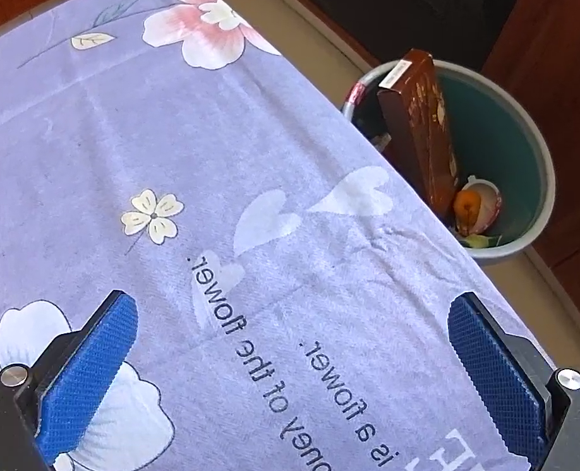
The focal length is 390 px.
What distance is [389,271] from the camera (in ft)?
0.75

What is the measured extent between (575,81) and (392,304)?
498 millimetres

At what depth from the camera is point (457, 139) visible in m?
0.45

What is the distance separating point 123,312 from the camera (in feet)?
0.34

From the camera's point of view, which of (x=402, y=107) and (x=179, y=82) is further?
(x=402, y=107)

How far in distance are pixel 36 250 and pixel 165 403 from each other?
0.13m

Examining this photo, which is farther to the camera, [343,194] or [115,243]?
[343,194]

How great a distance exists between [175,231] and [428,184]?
0.26m

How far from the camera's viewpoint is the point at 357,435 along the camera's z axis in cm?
19.0

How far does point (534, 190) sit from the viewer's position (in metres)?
0.35

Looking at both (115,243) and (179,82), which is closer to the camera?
(115,243)

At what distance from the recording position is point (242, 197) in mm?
245

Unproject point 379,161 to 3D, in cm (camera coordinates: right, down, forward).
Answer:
(6.2, -5.1, 26.1)

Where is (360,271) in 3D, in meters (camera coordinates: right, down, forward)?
(0.042, 0.022, 0.229)

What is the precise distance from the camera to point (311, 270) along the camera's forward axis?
227mm

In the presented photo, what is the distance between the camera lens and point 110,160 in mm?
249

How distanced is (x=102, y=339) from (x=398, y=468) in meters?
0.17

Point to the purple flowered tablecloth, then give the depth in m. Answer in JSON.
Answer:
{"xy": [81, 159], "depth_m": 0.248}
